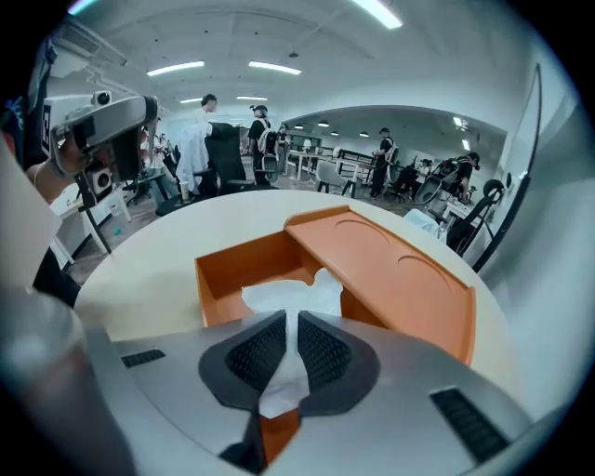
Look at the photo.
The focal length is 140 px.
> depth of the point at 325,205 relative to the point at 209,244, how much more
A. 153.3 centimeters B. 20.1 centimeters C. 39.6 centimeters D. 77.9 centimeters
B.
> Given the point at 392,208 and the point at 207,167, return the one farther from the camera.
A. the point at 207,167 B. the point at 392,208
B.
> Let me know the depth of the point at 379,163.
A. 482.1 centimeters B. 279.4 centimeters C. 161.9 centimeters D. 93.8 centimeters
B.
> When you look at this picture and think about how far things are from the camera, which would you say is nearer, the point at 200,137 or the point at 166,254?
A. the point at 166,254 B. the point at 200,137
A.
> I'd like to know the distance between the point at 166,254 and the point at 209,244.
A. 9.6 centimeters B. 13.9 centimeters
A.
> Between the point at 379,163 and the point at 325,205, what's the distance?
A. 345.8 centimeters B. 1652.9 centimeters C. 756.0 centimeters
A.
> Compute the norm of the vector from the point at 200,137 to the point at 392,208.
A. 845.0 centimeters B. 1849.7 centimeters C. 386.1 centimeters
C.
